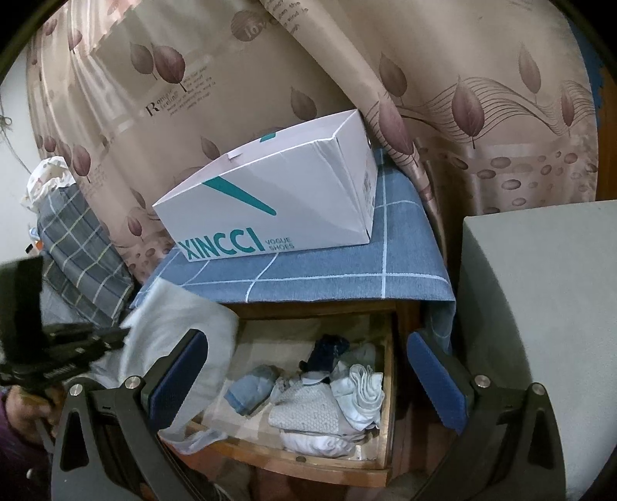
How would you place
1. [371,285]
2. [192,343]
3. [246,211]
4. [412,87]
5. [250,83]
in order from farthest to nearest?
[250,83], [412,87], [246,211], [371,285], [192,343]

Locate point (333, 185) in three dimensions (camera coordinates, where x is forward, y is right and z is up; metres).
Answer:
(0.204, 0.023, 0.067)

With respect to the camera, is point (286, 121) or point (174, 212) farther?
point (286, 121)

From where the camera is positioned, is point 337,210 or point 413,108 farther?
point 413,108

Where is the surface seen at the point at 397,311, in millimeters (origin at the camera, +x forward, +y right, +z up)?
(275, 111, -63)

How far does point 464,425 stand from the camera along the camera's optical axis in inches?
1.88

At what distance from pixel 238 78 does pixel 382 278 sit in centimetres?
51.4

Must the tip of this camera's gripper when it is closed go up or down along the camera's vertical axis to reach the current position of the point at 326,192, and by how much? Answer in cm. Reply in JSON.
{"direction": "up", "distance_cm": 9.9}

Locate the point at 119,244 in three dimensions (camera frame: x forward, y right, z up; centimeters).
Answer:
(70.3, -72.4, 6.6)

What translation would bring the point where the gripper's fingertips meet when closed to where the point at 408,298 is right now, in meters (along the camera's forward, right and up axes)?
(0.043, 0.077, 0.008)

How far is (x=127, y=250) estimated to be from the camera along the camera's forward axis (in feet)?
2.365

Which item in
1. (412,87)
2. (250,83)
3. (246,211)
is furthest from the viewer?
(250,83)

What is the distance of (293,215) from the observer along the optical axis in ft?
0.770

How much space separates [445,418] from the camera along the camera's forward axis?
6.1 cm

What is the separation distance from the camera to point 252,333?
1.632 feet

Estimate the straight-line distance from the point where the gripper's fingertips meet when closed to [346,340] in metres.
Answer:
0.281

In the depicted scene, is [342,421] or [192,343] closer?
[192,343]

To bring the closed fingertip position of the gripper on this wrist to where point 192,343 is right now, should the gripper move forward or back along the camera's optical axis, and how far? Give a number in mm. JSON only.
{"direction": "back", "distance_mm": 40}

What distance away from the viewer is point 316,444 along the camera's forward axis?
0.782 ft

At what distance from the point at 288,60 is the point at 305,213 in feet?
1.234

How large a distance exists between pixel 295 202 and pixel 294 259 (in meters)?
0.065

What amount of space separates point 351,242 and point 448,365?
0.580 ft

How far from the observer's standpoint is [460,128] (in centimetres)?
29.3

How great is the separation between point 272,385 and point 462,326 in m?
0.329

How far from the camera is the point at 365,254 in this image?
0.222 metres

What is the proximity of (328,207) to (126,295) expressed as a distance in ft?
3.327

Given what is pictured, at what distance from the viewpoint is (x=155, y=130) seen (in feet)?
1.661
